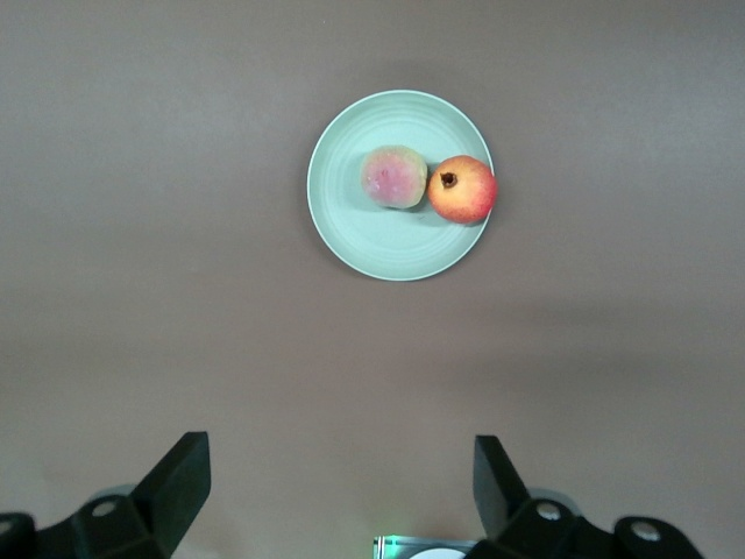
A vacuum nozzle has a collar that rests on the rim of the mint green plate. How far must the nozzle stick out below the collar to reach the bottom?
approx. 1.4cm
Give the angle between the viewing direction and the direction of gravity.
approx. 11 deg
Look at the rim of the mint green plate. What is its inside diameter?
approx. 21.0cm
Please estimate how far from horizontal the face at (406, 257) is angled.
approx. 13 deg
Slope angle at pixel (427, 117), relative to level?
approx. 13 deg
